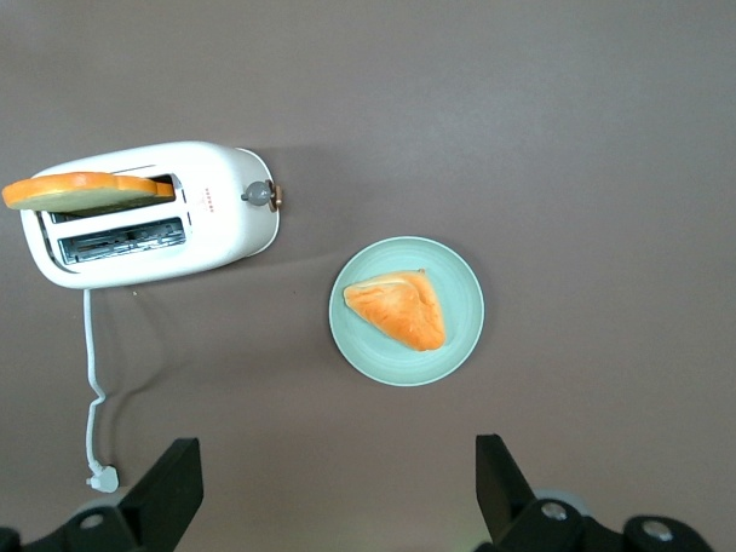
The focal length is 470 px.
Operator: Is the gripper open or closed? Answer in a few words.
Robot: It is open.
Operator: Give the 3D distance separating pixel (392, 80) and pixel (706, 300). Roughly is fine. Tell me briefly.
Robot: 50 cm or so.
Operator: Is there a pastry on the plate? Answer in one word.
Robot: Yes
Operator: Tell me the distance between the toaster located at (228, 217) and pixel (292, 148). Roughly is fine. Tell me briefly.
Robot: It's about 18 cm.
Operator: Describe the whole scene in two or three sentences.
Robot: A white toaster with a slice of bread sticking out of one slot sits on a plain grey-brown surface, its white cord and plug lying below it. To its right is a round, pale green plate holding a golden-brown, roughly triangular pastry. Two black gripper fingers reach in from the bottom edge of the view.
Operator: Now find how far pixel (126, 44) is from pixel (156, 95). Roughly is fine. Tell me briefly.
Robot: Roughly 7 cm in a straight line.
